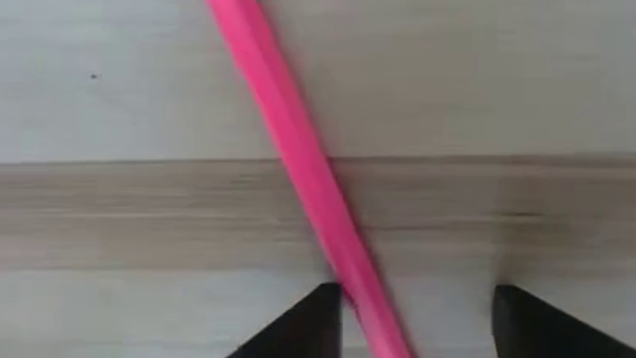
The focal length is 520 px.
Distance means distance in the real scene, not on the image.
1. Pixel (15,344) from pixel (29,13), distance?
8.3 centimetres
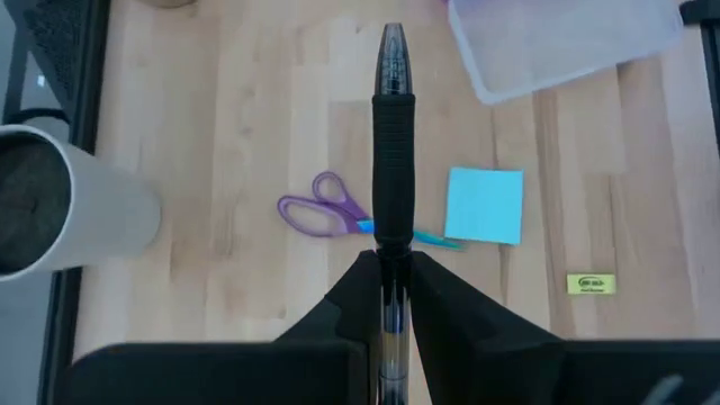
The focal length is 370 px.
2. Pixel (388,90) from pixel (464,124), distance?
34.7 centimetres
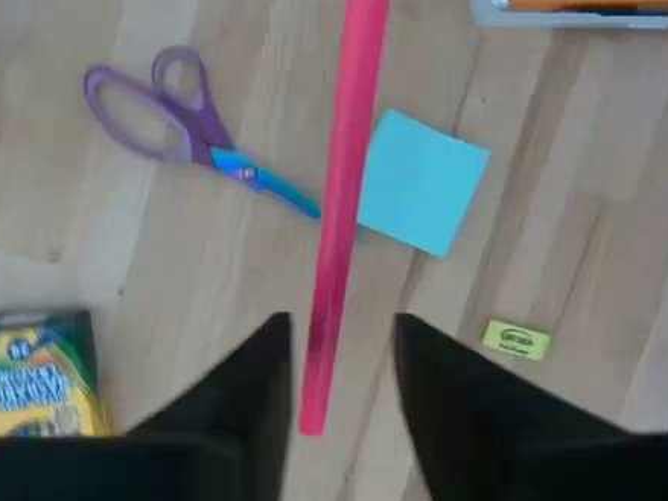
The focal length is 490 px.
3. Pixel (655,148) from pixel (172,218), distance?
34.2 centimetres
